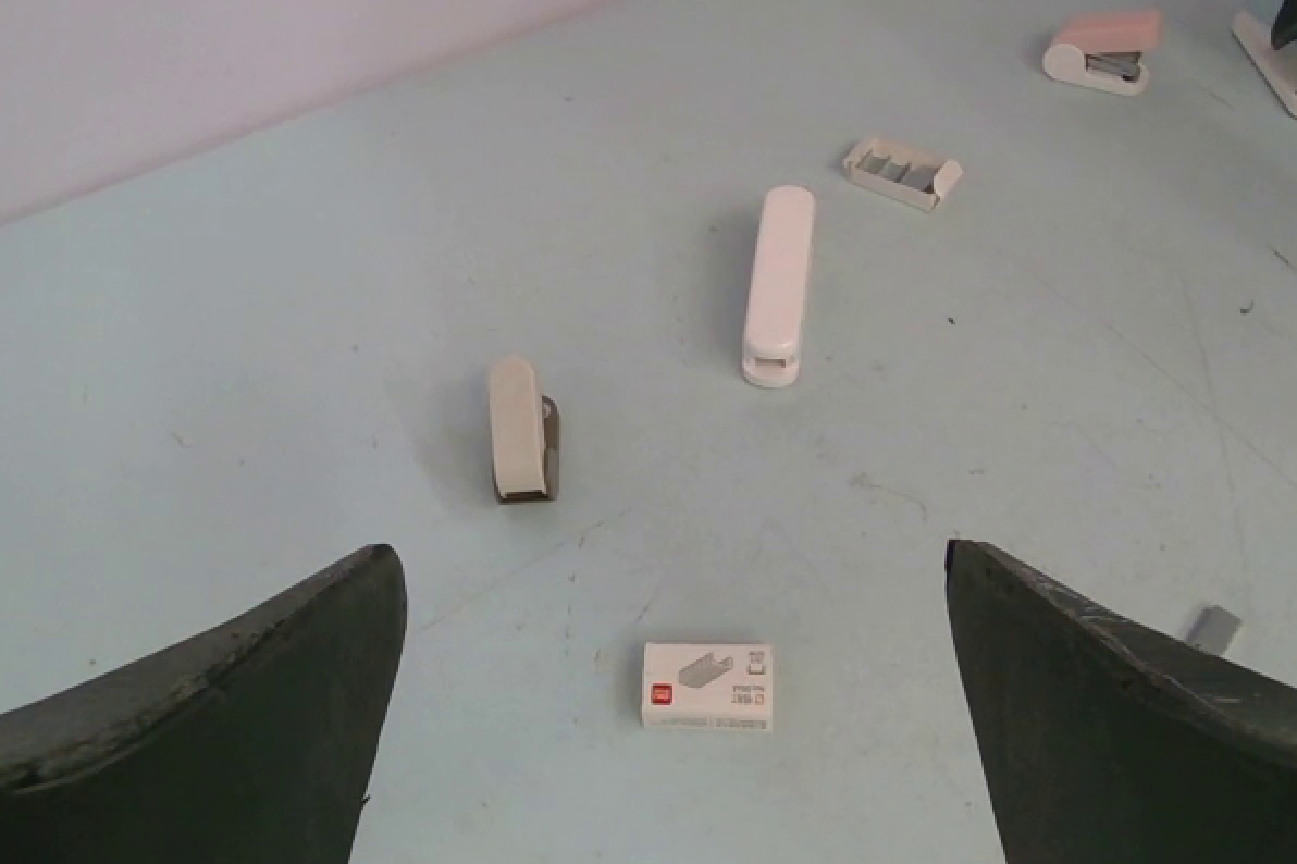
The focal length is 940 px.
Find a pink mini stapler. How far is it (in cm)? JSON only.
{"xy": [1091, 59], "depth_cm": 59.6}
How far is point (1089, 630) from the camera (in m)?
0.102
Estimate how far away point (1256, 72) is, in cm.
60.1
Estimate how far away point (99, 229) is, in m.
0.581
